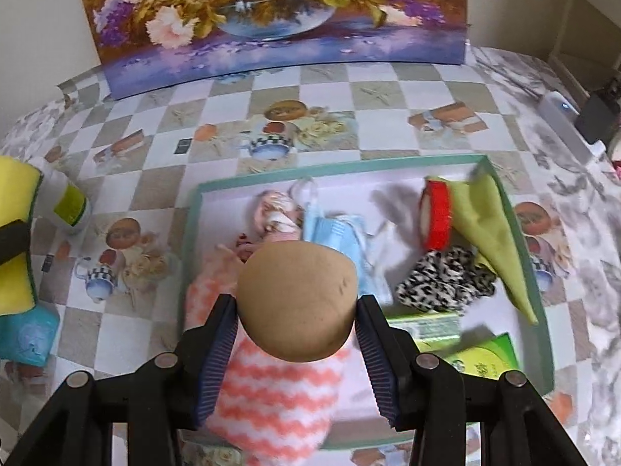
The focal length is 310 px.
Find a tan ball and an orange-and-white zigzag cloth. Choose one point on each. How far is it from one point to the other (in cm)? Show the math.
Tan ball: pixel (297, 289), depth ≈ 11.2 cm
Orange-and-white zigzag cloth: pixel (274, 410), depth ≈ 15.5 cm
Difference across the image ≈ 8.6 cm
Depth difference = 15.5 - 11.2 = 4.3 cm
Distance = sqrt(difference across the image^2 + depth difference^2) = sqrt(8.6^2 + 4.3^2) = 9.6 cm
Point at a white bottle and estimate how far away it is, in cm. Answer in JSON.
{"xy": [61, 202], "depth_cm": 28.5}
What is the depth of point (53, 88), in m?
0.535
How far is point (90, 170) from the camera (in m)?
0.380
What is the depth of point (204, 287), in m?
0.218
